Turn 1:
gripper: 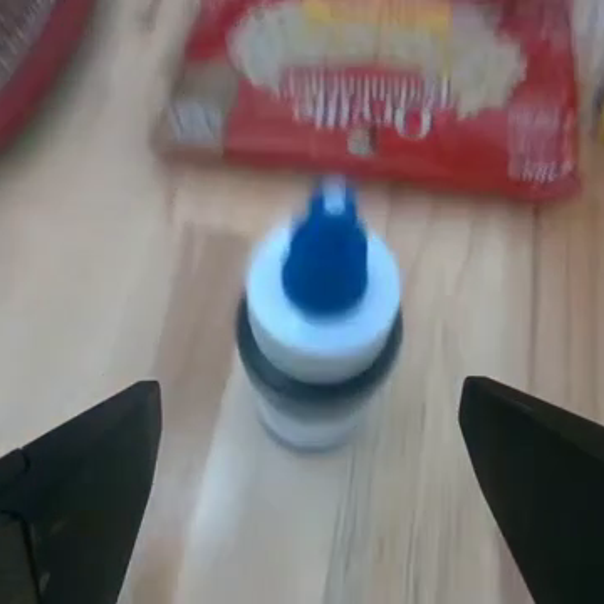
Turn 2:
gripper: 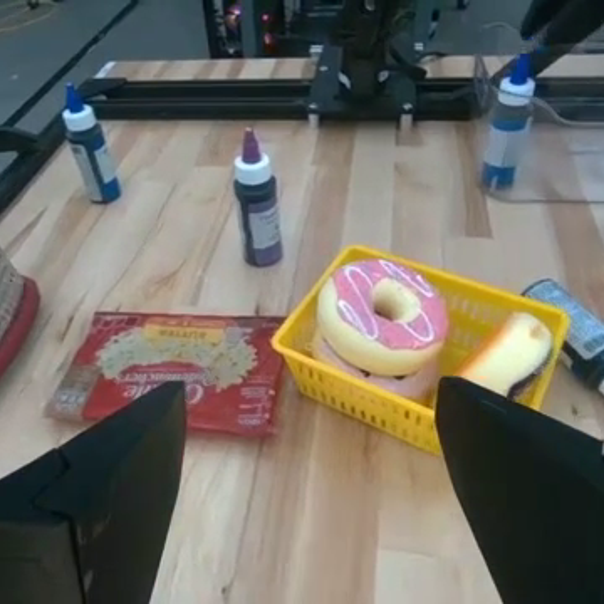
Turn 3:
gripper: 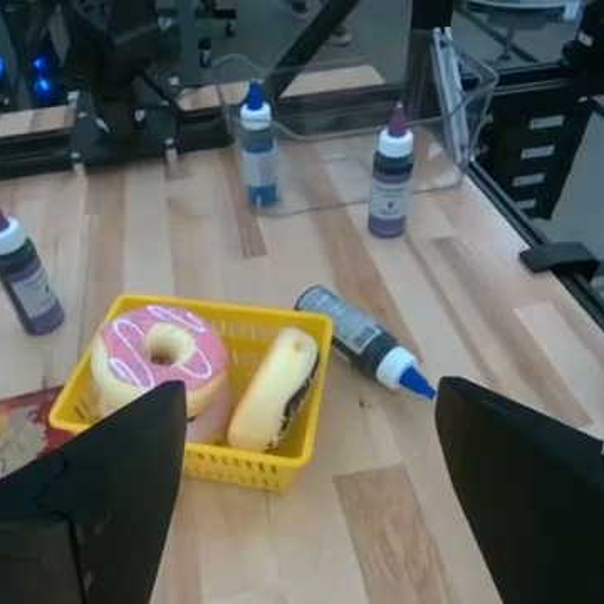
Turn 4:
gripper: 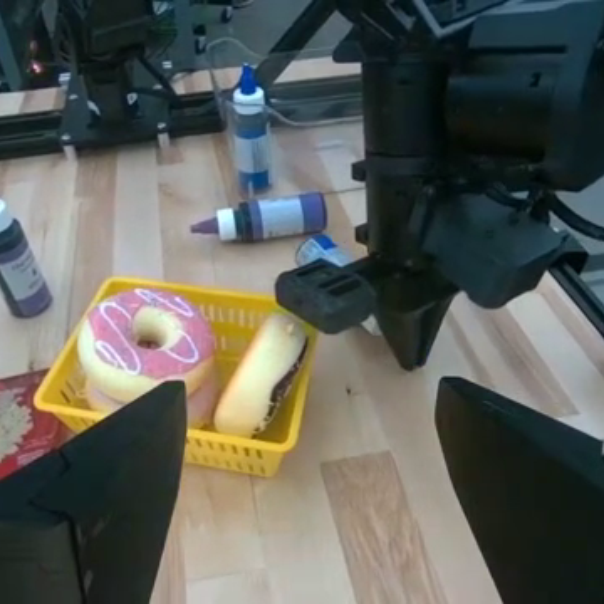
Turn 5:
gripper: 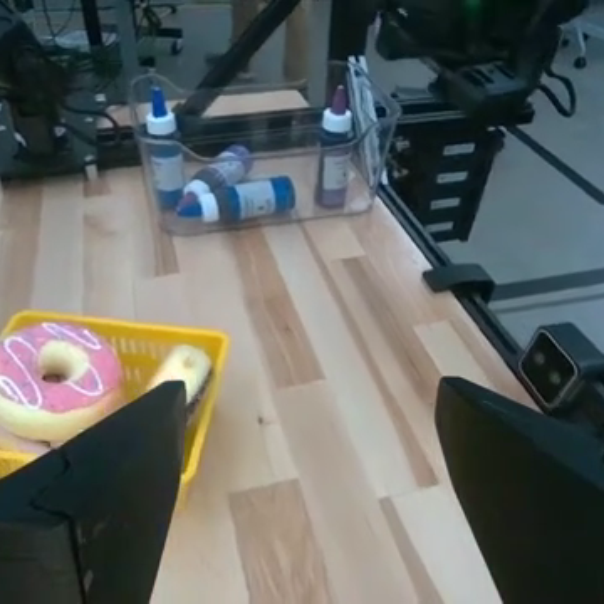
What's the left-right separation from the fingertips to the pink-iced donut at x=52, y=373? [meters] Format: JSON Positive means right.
{"right_m": -0.147}

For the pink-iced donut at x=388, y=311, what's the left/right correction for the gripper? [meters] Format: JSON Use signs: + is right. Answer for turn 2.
{"right_m": 0.066}

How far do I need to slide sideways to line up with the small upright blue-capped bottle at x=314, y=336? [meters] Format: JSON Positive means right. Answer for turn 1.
{"right_m": -0.002}

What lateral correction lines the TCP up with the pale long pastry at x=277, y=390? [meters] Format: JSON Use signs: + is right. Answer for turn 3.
{"right_m": -0.006}

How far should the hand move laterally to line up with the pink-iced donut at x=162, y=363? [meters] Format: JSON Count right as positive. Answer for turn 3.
{"right_m": -0.079}

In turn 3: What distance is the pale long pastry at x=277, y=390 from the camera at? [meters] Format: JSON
{"answer_m": 0.298}

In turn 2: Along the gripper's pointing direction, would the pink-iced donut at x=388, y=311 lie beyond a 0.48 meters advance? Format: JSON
{"answer": false}

